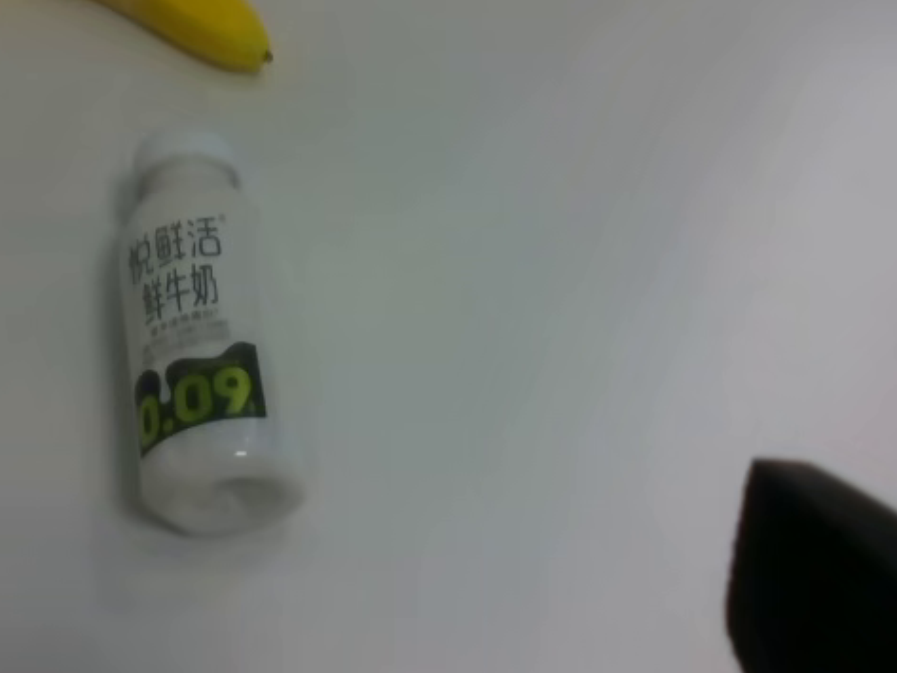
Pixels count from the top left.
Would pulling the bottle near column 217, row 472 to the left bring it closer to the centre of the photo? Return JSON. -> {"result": "no"}
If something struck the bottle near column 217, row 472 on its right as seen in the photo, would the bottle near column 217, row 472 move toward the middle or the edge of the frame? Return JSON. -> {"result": "the edge"}
